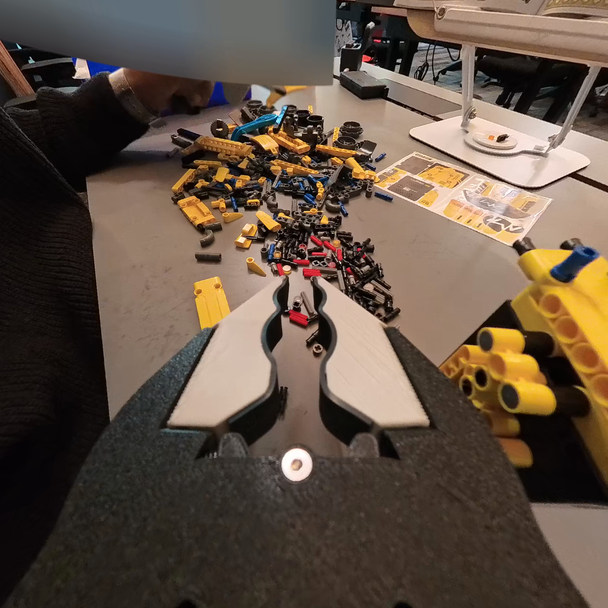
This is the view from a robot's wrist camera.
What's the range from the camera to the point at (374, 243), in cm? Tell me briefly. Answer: Looks like 26.7 centimeters.
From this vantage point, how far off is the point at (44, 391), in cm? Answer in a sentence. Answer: It's roughly 15.4 centimeters from the lens.
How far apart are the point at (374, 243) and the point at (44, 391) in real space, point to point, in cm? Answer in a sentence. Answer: They're about 28.1 centimeters apart.
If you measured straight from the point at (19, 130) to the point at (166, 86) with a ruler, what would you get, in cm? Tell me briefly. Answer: About 17.9 centimeters apart.
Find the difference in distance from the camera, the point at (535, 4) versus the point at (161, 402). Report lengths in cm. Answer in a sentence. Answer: It's 18.6 centimeters deeper.
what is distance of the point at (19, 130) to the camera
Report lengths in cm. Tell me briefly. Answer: 22.2 centimeters from the camera.
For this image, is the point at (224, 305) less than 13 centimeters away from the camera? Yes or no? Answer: No
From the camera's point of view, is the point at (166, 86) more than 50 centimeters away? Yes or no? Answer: No
